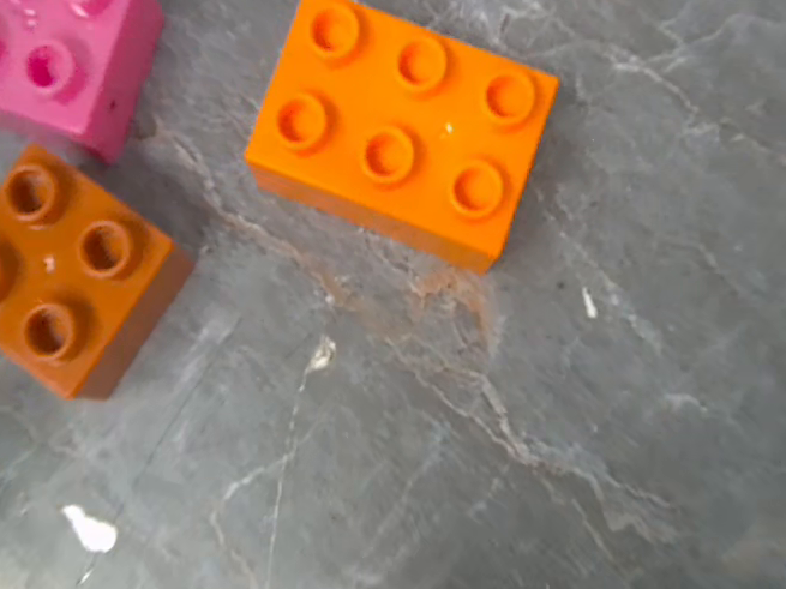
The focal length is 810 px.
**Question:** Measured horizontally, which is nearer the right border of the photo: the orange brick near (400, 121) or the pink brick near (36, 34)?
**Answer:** The orange brick.

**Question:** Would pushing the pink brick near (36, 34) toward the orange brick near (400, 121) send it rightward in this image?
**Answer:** Yes.

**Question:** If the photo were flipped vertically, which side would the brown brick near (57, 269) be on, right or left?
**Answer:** Left.

